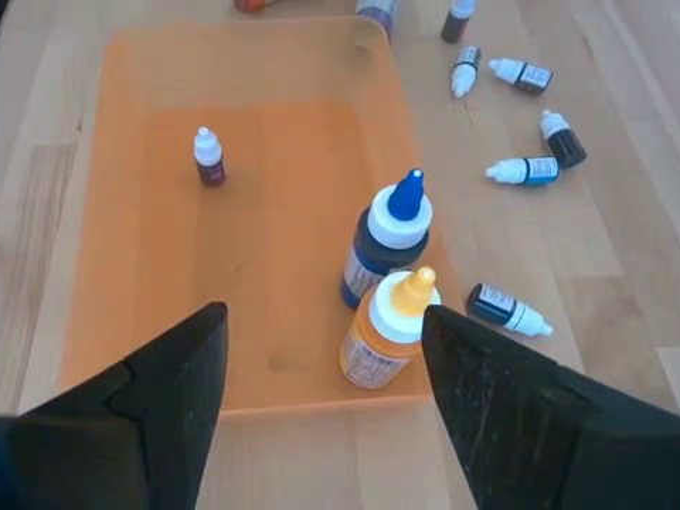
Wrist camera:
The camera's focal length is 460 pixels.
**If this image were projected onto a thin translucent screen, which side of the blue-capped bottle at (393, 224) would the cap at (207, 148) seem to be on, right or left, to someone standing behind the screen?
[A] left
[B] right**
[B] right

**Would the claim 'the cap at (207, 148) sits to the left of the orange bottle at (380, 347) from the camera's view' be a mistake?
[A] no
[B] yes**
[A] no

